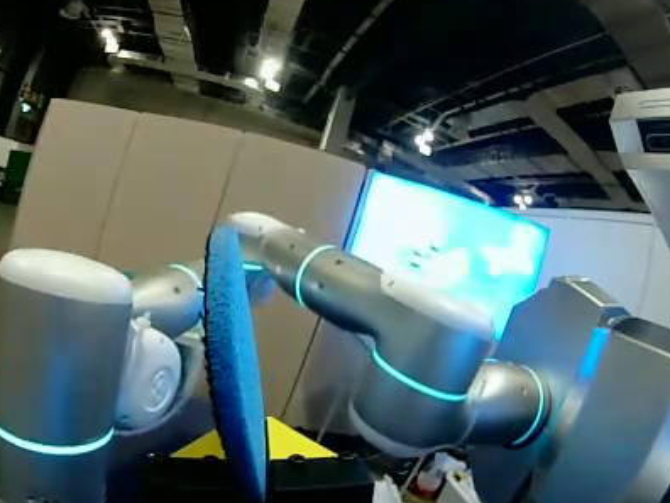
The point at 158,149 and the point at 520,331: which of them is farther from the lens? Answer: the point at 158,149
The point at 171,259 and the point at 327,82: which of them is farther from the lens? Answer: the point at 327,82
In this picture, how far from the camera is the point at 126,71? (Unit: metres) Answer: 6.34 m
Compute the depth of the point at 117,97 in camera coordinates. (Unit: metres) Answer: 6.37 m
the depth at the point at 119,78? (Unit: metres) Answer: 6.32 m
